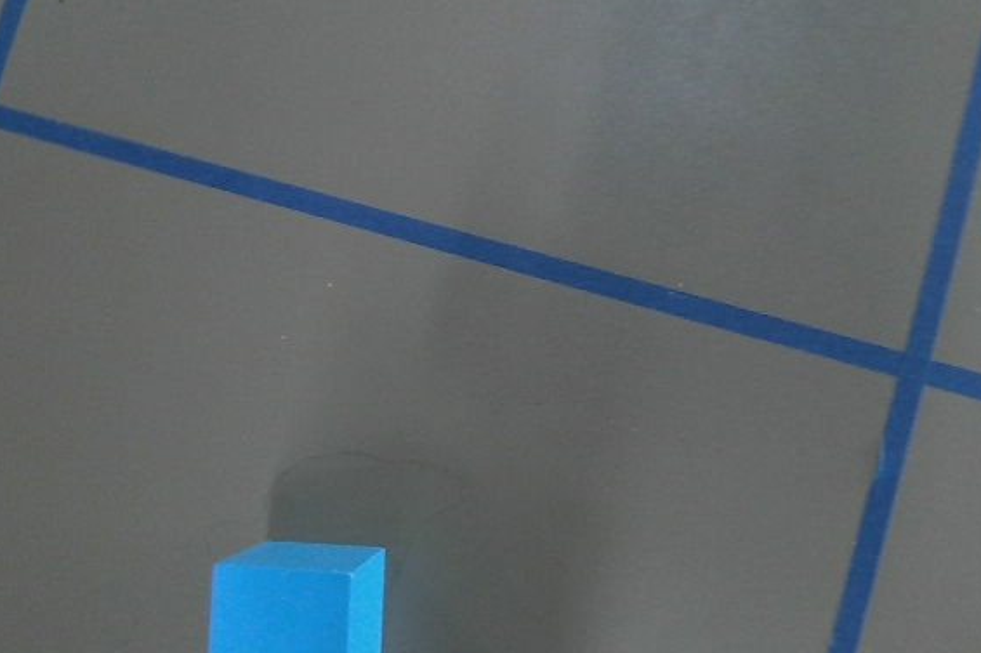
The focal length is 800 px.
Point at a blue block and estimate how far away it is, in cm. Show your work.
Location: (296, 624)
Endpoints: (211, 627), (381, 636)
Size in pixels = sqrt((381 - 211)^2 + (636 - 627)^2) = 170 px
True size ≈ 6.3 cm
Distance = focal length * true size / size in pixels = 800 * 6.3 / 170 = 29.6 cm
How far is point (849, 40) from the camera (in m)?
0.318
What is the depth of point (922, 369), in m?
0.309
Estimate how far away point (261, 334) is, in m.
0.330
